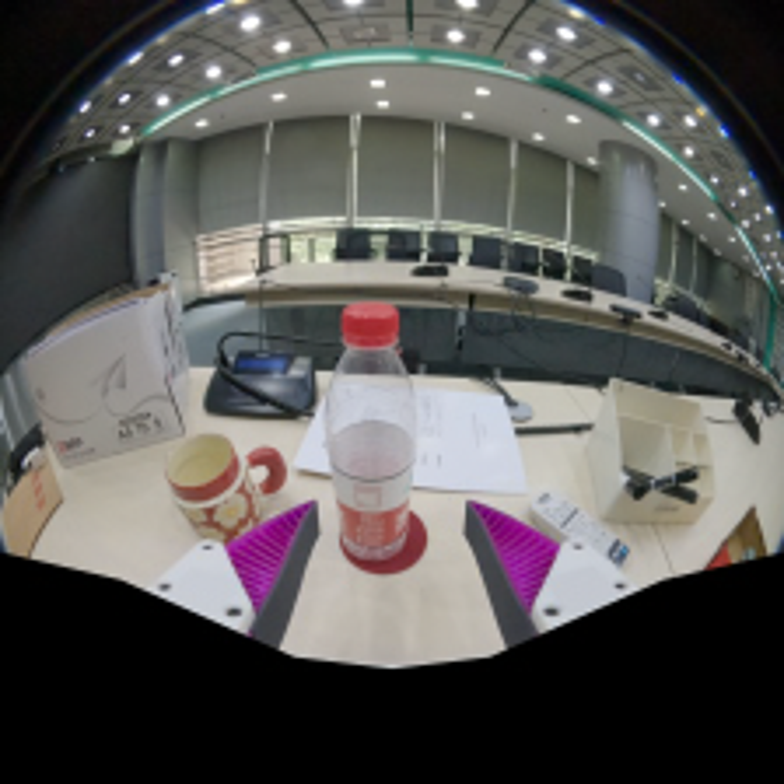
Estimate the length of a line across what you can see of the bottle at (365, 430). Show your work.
Physical size ~ 5.3 cm
Edges: (327, 430), (414, 430)
Apparent size = 414 - 327 = 87 px
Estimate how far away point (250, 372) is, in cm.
48.1
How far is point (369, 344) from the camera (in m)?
0.160
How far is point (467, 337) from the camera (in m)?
1.694
